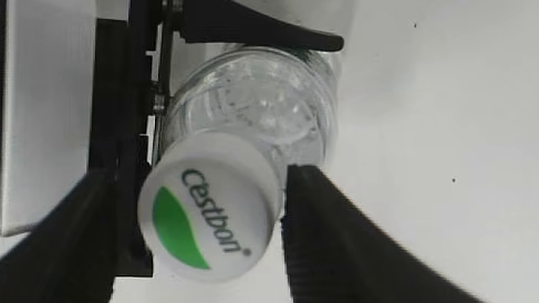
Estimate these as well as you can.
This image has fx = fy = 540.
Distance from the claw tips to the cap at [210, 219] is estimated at 0.6 centimetres.
